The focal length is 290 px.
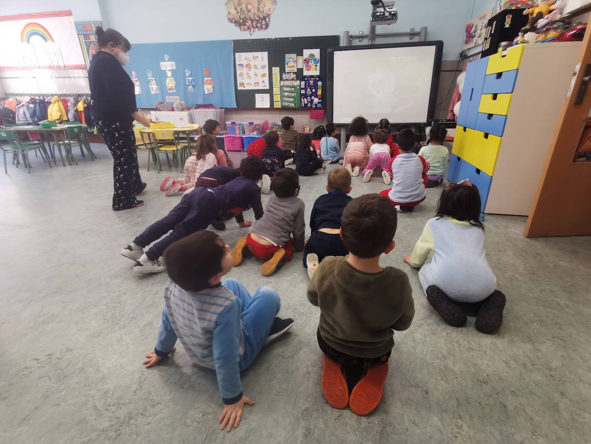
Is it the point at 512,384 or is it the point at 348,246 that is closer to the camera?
the point at 348,246

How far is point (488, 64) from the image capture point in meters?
2.83

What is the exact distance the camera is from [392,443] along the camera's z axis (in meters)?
1.03

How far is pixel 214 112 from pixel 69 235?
422 cm

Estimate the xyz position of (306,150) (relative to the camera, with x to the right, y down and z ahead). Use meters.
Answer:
(0.16, -1.06, 4.28)

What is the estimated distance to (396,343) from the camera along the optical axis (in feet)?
4.67

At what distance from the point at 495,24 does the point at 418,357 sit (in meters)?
3.32

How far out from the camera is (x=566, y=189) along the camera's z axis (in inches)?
86.1

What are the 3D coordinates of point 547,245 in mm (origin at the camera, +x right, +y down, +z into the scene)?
(1938, 181, 2227)

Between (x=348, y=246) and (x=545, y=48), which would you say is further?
(x=545, y=48)

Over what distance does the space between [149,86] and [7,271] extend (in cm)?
587

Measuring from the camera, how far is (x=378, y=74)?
205 inches

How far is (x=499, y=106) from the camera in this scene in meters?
2.61

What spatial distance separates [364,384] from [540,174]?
103 inches

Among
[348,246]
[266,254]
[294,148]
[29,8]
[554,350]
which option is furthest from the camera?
[29,8]

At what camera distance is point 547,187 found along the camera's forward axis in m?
2.18

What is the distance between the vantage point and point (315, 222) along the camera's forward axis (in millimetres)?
2002

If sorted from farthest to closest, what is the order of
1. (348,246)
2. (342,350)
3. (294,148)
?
1. (294,148)
2. (342,350)
3. (348,246)

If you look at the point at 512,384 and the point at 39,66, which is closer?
the point at 512,384

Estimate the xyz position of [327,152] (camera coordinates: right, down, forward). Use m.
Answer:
(0.54, -1.18, 4.95)

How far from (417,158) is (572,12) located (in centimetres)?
167

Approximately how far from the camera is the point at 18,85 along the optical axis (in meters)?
7.73

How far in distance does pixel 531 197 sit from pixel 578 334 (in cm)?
166
